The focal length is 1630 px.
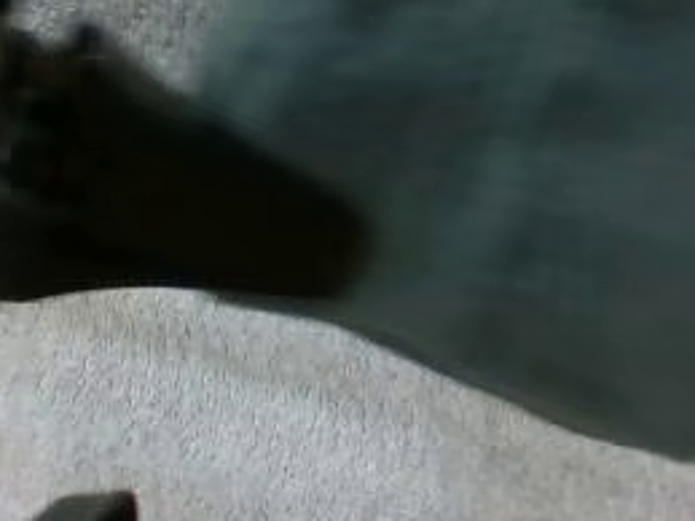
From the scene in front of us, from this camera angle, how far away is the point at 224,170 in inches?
12.68

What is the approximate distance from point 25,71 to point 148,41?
7.83 inches

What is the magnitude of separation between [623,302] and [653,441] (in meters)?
0.034

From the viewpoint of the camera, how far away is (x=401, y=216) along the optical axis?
424mm

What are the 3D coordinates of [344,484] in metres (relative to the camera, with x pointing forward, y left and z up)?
(0.431, 0.001, -0.058)

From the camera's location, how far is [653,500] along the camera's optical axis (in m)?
0.383

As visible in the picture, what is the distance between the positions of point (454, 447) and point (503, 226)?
5.7cm

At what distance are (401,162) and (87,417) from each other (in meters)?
0.127

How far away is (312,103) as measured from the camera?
1.432 ft

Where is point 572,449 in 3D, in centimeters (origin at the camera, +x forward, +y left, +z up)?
(39.6, -5.5, -4.6)

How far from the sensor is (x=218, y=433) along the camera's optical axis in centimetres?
45.7

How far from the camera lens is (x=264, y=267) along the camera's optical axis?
334 mm

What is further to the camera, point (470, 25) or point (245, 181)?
point (470, 25)

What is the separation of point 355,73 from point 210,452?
0.112 m

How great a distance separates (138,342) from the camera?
0.478 metres

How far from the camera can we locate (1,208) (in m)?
0.298

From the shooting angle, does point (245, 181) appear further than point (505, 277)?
No

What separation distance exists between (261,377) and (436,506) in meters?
0.066

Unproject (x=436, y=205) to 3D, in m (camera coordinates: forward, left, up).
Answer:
(0.421, -0.023, 0.014)

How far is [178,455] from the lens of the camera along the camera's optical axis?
463mm
